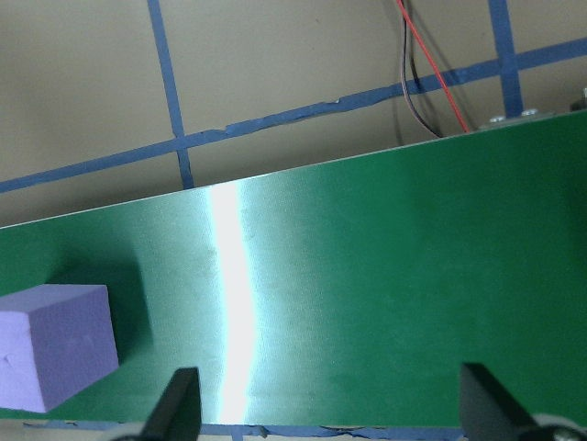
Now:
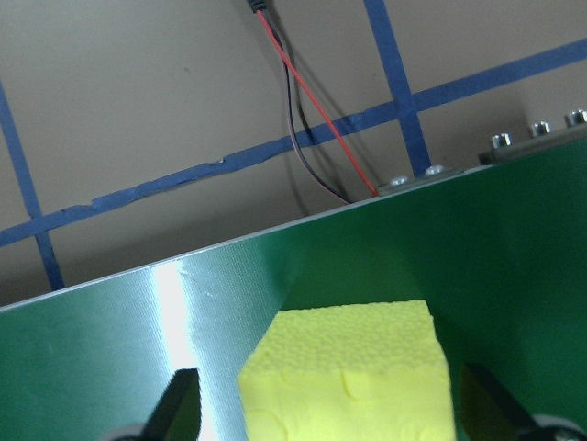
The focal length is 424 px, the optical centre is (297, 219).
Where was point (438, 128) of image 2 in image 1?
[536, 86]
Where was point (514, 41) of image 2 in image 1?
out of view
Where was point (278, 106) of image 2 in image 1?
[393, 56]
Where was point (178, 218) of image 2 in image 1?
[294, 147]
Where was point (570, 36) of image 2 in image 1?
out of view
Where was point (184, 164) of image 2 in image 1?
[306, 102]
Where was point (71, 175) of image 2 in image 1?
[211, 104]
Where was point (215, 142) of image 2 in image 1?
[334, 85]
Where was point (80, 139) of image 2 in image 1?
[222, 74]
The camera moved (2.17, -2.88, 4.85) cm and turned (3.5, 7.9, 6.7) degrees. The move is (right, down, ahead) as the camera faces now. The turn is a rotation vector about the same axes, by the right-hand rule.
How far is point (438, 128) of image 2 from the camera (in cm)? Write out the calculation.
Match in image 1: (536, 86)
Lens distortion: small
Corrected for the turn = (536, 86) rotated by (-3.5, -7.9, -6.7) degrees = (447, 100)
Disparity in y = 100 - 128 = -28 px
Pixels from centre = 100 - 219 = -119 px
Depth = (focal length × move down - pixels from centre × move ahead) / disparity = (424 × (-2.88) - (-119) × 4.85) / (-28) = (-1221.12 - (-577.15)) / (-28) = -643.97 / (-28) = 23.0 cm
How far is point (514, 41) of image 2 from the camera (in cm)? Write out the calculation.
Match in image 1: out of view, so can't triangulate
Estimated depth ≈ 21.2 cm
